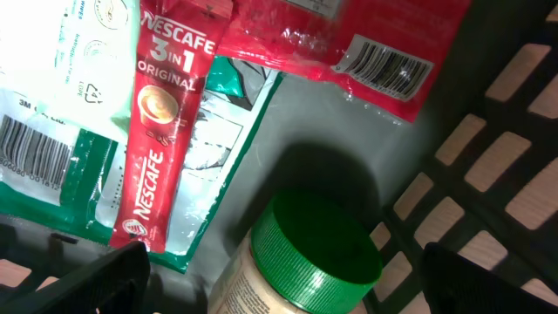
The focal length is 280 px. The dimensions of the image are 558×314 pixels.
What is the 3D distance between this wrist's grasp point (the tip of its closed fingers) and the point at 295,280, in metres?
0.049

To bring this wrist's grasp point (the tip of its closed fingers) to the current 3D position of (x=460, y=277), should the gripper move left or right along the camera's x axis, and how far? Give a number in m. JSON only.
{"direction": "right", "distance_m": 0.048}

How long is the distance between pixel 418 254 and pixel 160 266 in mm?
172

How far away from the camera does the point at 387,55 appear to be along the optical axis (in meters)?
0.129

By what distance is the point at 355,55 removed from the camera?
0.130 m

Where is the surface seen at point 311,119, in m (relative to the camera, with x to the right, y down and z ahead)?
(0.018, -0.022, 0.169)

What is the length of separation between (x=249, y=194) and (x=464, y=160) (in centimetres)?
12.8

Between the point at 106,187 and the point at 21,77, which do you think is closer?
the point at 21,77

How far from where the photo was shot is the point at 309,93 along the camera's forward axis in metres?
0.163

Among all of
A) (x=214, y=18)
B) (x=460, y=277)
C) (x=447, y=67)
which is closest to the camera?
(x=460, y=277)

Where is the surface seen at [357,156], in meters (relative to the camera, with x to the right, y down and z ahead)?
(0.049, -0.001, 0.180)

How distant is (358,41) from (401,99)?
0.039 meters

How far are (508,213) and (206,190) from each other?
0.155m

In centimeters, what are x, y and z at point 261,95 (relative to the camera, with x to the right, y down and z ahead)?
(-1.0, -3.4, 15.4)

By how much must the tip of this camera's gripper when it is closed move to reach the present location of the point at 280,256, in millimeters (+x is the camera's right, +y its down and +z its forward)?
(1, 15, 45)

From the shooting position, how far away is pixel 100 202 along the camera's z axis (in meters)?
0.174

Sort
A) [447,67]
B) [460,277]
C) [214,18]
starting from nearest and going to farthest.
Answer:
[460,277], [214,18], [447,67]

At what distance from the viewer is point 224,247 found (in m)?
0.205

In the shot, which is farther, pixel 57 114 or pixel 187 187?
pixel 187 187

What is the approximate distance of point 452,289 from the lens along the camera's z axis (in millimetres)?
77

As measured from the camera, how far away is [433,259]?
87 millimetres

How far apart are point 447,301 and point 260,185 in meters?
0.124

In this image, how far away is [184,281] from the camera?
21.5cm

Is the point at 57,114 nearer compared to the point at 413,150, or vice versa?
the point at 57,114

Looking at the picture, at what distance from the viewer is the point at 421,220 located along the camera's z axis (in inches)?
6.44

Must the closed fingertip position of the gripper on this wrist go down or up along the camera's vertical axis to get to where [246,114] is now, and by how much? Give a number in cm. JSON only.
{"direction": "up", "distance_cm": 5.7}

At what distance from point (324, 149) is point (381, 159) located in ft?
0.123
